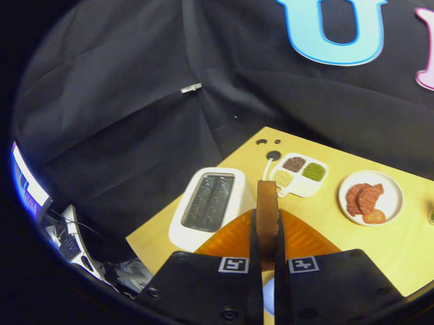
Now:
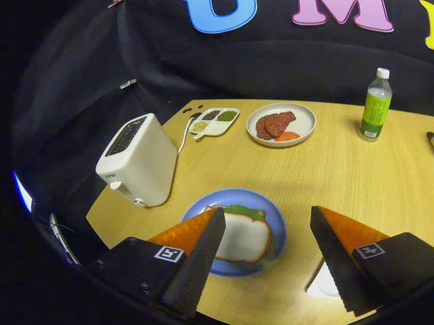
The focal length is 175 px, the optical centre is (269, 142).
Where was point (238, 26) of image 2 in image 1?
[354, 64]
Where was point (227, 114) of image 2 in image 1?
[313, 168]
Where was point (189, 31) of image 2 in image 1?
[283, 48]
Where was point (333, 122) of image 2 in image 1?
[413, 200]
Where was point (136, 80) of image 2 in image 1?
[201, 85]
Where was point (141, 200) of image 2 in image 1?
hidden
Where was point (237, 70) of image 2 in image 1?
[332, 112]
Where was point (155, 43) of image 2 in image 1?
[232, 48]
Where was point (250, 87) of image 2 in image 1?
[339, 134]
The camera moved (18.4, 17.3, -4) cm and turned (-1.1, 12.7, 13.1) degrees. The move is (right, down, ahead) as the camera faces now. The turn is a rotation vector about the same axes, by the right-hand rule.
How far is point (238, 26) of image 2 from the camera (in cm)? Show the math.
Match in image 1: (354, 64)
Lens distortion: too large to triangulate
Estimated depth: about 49.5 cm
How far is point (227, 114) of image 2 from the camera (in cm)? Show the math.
Match in image 1: (313, 168)
Lens distortion: too large to triangulate
Estimated depth: about 59.0 cm
